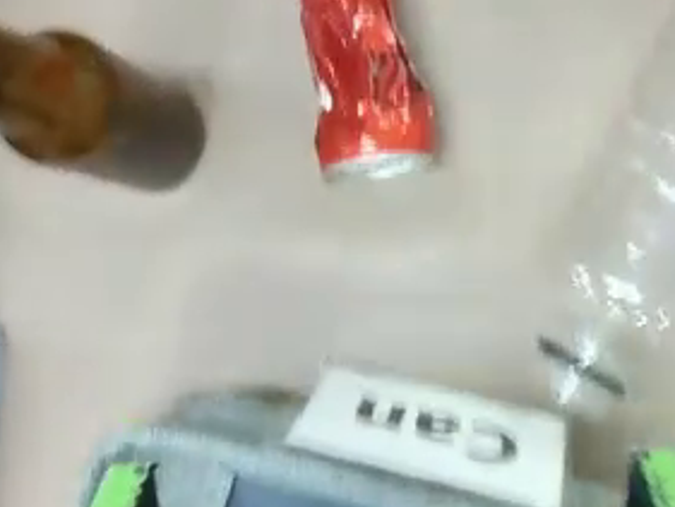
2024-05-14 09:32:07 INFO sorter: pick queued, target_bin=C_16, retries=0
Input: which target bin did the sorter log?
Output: The target bin is C_16.
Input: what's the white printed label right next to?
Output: It's at the edge of the grey fabric-looking bin.
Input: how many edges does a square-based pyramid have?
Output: A square-based pyramid has 8 edges.
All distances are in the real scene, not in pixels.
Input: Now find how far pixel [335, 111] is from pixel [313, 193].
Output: 52 mm.
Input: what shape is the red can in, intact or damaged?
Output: The red can is crushed.
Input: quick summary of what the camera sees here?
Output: A crushed red can, a brown bottle and a clear plastic bottle on a pale surface, with part of a grey bin and its white "Can" label at the bottom between green gripper tips.
